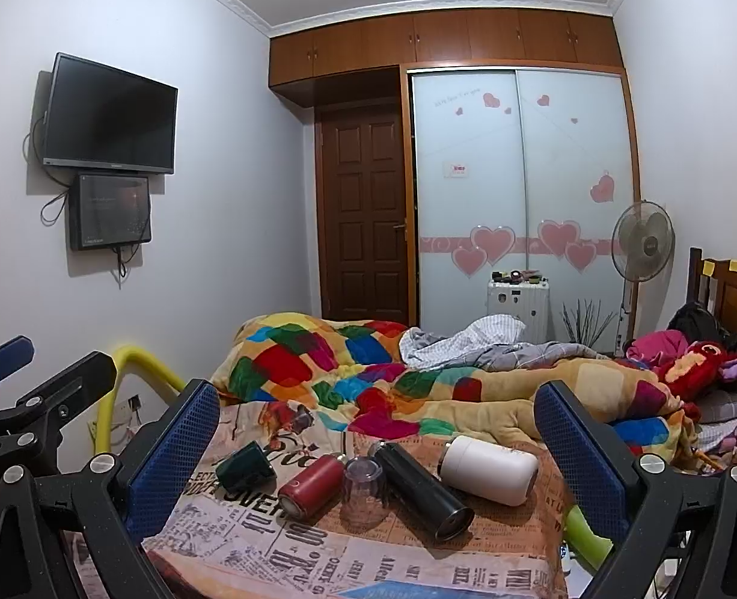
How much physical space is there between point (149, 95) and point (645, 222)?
2482 mm

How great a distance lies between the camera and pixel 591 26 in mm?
1683

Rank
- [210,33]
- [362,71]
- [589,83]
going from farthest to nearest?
[362,71], [589,83], [210,33]

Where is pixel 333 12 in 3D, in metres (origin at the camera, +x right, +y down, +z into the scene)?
(-0.266, -2.068, 2.098)

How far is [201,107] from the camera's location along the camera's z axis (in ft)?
5.70

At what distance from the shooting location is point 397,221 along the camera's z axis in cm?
297.6

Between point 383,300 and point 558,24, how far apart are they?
2.59 m

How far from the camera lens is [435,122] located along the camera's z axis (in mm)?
2197

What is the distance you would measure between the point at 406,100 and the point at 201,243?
1569 millimetres

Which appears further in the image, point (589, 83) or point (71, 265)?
point (589, 83)

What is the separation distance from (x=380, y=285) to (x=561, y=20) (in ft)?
8.39

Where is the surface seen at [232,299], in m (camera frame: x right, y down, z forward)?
(-0.838, 0.004, 2.202)

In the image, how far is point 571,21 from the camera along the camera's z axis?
171.9 centimetres

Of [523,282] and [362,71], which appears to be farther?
[362,71]

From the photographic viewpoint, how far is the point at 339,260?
10.502 ft

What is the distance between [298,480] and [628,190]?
2.46 m

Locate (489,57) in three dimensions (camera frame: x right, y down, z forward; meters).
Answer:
(0.789, -1.567, 1.957)

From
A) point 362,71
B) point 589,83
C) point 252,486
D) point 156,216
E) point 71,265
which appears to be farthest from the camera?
point 362,71

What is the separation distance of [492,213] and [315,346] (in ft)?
5.09

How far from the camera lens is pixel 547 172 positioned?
6.719ft

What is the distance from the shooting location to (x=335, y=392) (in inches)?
42.54

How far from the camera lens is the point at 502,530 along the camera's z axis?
420mm
